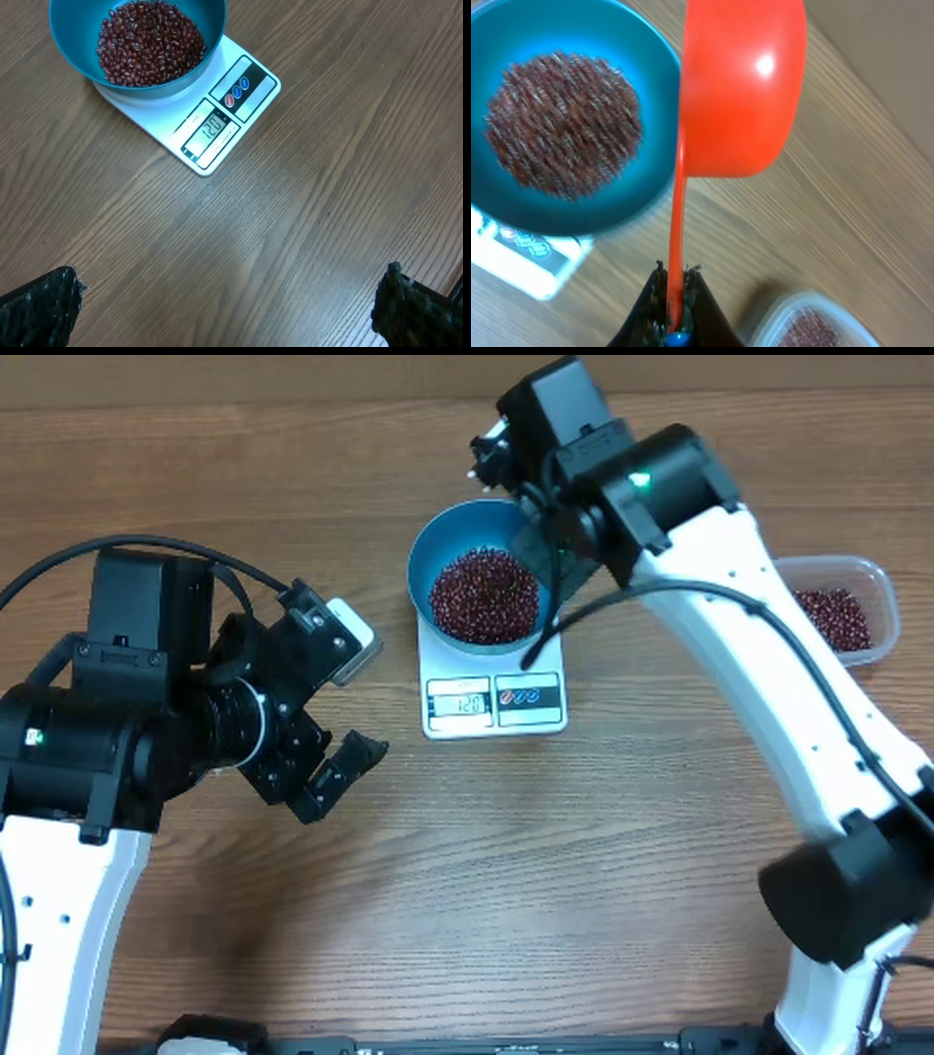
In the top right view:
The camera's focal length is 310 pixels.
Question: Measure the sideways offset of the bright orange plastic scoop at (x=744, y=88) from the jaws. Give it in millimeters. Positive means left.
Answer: -17

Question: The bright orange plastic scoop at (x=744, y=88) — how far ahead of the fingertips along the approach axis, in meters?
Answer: 0.019

